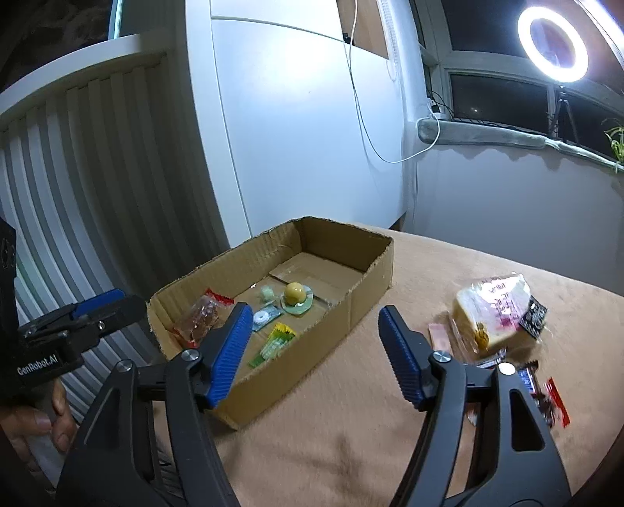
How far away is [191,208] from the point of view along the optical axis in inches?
14.24

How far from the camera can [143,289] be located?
1.107 feet

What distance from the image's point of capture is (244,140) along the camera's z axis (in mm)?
289

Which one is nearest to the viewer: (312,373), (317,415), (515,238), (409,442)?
(409,442)

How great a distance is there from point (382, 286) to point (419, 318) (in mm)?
59

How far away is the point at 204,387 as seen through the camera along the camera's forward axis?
0.207ft

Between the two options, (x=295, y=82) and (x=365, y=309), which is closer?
(x=365, y=309)

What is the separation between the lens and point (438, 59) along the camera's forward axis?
936mm

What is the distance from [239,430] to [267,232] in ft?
0.85

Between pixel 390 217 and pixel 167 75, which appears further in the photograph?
pixel 390 217

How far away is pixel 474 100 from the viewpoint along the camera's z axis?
976mm

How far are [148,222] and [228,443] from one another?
33.8 centimetres

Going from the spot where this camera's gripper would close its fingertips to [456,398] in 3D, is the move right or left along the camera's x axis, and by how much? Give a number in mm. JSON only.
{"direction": "right", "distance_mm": 41}

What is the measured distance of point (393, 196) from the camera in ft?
2.31

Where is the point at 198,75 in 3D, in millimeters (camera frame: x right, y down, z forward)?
(-134, -200, 202)

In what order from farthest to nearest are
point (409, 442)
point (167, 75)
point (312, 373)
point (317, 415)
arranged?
1. point (167, 75)
2. point (312, 373)
3. point (317, 415)
4. point (409, 442)

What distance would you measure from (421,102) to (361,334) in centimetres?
91.3

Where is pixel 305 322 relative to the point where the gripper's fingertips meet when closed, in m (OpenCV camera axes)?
(-0.009, 0.047, 0.130)

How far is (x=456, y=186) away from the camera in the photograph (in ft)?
2.15

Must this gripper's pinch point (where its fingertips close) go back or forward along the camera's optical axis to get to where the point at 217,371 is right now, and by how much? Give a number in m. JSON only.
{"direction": "back", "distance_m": 0.058}

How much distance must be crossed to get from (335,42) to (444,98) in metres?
1.11

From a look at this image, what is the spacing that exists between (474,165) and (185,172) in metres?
0.75

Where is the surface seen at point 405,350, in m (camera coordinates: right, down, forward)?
(0.034, 0.039, 0.080)

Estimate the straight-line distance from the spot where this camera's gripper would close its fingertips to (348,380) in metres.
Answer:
0.11

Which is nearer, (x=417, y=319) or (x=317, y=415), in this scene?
(x=317, y=415)

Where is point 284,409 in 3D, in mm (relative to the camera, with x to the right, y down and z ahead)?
(-24, 138, 171)

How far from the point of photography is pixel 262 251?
13.39 inches
